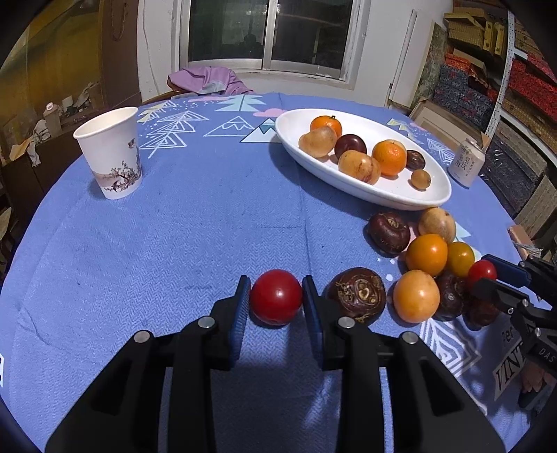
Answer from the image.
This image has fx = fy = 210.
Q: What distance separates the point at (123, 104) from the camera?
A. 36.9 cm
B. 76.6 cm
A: B
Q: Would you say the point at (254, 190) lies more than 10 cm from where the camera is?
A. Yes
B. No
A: A
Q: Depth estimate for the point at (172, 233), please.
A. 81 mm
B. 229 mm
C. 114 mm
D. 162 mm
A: D
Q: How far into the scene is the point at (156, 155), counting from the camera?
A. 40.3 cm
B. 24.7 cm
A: B
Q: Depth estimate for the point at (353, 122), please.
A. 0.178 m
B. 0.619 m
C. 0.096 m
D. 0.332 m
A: D
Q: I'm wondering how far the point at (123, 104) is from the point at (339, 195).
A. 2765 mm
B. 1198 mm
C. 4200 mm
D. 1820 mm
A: B
